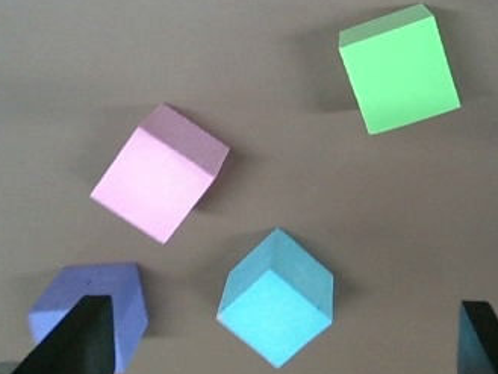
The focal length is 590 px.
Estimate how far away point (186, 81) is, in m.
0.43
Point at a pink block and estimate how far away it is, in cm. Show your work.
Pixel: (170, 161)
Opposite edges: (128, 221), (195, 124)
Apparent span = √((195 - 128)² + (221 - 124)²) = 118 px
Real span ≈ 8.2 cm
Depth = focal length · real span / apparent span = 590 · 8.2 / 118 = 41.0 cm
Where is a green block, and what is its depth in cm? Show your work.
Pixel: (395, 59)
Opposite edges: (352, 85), (444, 54)
Apparent span = √((444 - 352)² + (85 - 54)²) = 97 px
Real span ≈ 5.8 cm
Depth = focal length · real span / apparent span = 590 · 5.8 / 97 = 35.3 cm
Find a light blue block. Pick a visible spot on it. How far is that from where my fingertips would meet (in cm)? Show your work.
Where the fingertips would meet: pixel (287, 329), depth ≈ 16.4 cm
Light blue block: pixel (277, 297), depth ≈ 41.2 cm
Ahead = object depth - fingertip depth = 41.2 - 16.4 = 24.8 cm
Right of the fingertips ≈ -2.2 cm
Down from the fingertips ≈ 7.1 cm
Total distance = √(ahead² + right² + down²) = √(24.8² + (-2.2)² + 7.1²) = 25.9 cm
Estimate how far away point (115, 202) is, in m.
0.39
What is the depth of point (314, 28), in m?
0.41
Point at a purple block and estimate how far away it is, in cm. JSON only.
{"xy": [109, 279], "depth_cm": 45.8}
